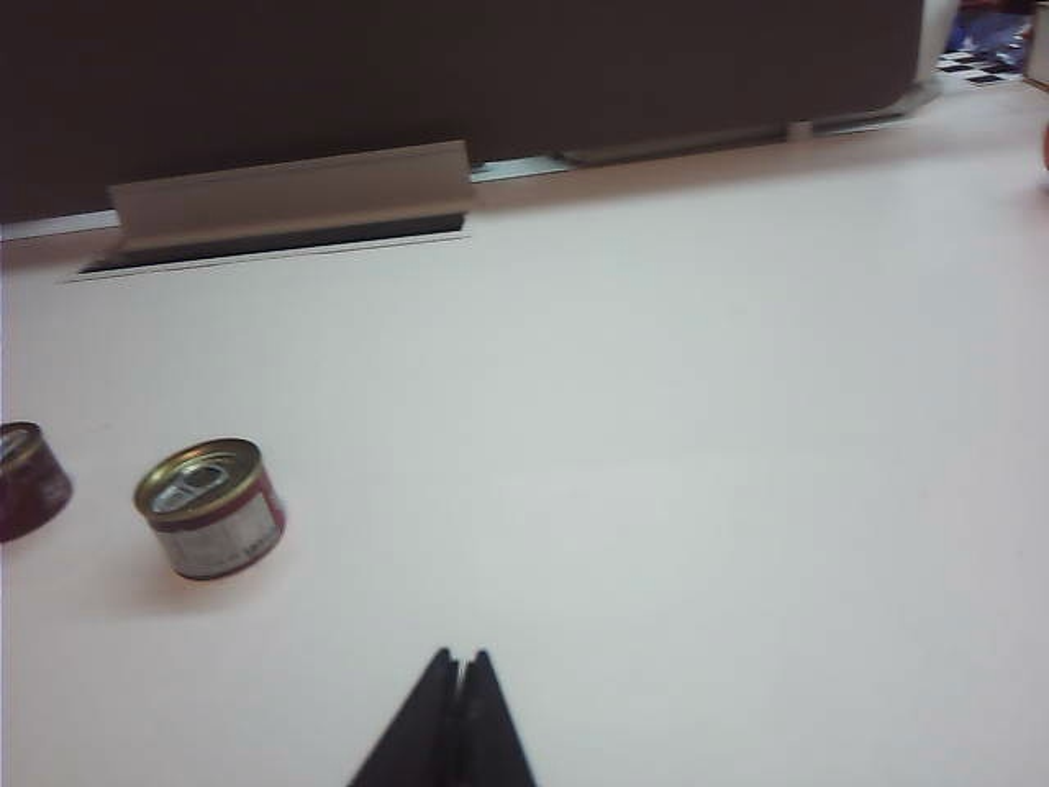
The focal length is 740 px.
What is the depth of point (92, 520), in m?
0.376
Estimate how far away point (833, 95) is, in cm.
69.2
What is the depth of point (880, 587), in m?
0.270
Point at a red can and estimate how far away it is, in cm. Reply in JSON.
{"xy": [30, 476], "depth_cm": 37.0}
